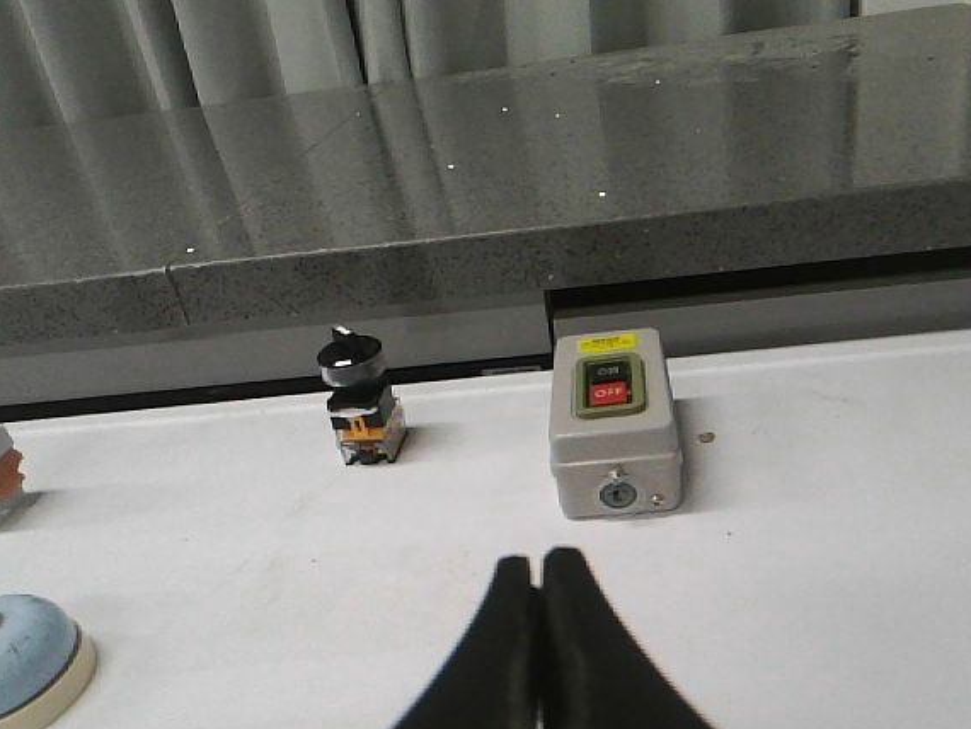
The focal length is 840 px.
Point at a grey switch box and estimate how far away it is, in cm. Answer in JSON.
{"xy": [614, 436], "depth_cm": 37.0}
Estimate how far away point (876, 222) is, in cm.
45.9
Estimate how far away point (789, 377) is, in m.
0.48
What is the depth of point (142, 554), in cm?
42.3
